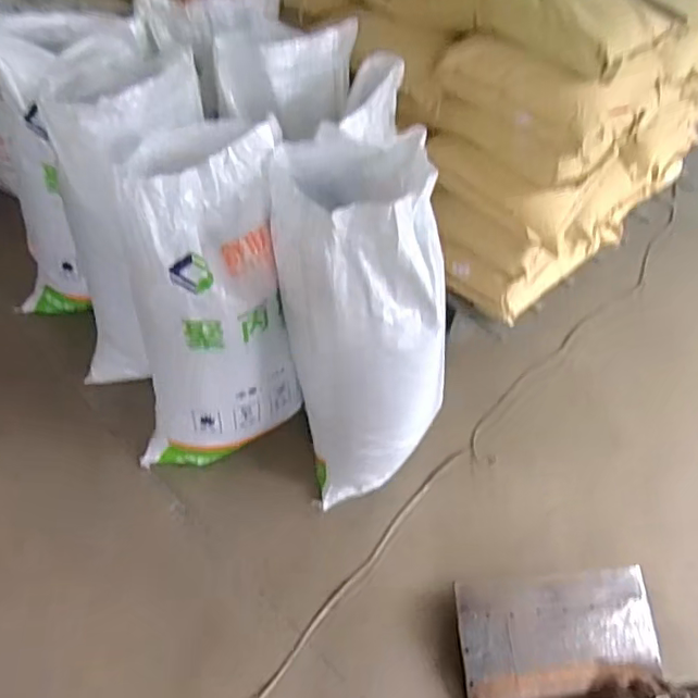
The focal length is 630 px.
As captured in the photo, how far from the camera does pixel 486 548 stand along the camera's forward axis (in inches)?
60.68

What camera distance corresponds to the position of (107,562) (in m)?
1.416

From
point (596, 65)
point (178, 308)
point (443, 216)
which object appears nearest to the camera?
point (178, 308)

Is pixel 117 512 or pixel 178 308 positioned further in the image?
pixel 117 512

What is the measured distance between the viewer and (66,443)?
1.565 m

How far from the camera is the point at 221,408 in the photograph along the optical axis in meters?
1.403

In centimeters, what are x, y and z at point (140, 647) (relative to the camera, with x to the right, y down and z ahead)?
(-44.1, 63.3, 132.8)

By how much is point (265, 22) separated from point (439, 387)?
1037 mm

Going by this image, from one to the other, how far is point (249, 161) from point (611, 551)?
1.229m

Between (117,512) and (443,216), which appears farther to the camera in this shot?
(443,216)

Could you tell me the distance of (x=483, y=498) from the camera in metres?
1.593

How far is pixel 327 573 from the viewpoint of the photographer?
1465 mm

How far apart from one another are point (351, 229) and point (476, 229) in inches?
28.44

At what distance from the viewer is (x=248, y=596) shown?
4.625 feet

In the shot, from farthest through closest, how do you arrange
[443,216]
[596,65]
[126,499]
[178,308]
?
[443,216]
[126,499]
[596,65]
[178,308]

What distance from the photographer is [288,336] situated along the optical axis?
136.5 centimetres

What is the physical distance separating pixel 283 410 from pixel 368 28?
1016 mm

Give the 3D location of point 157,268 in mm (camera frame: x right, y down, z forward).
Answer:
(-353, -149, 1154)

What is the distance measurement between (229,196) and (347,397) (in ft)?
1.600

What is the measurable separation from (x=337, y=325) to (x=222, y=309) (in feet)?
0.746

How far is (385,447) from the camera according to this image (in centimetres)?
148.7

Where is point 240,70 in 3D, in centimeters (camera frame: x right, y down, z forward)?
(-24.3, -62.7, 140.9)

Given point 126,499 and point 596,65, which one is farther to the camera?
point 126,499
